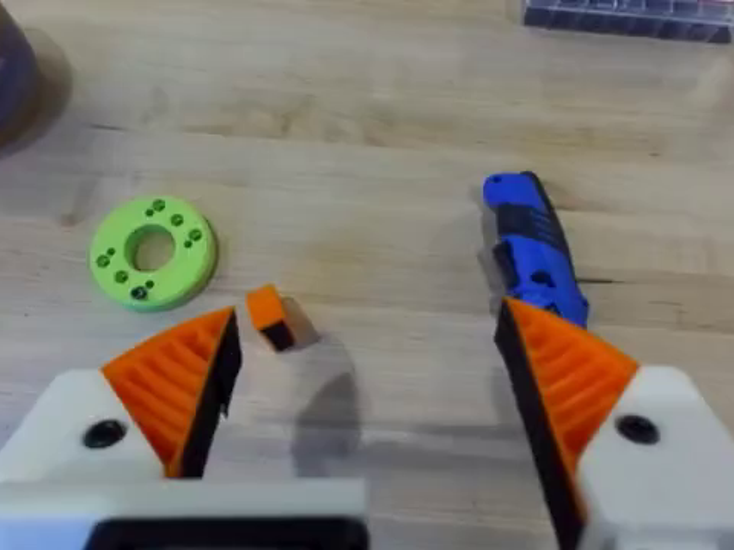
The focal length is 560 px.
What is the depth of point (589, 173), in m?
0.463
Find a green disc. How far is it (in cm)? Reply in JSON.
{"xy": [153, 251], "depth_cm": 43.2}
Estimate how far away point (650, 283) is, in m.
0.436
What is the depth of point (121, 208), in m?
0.427
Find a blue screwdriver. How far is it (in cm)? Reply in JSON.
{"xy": [529, 262], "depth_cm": 40.1}
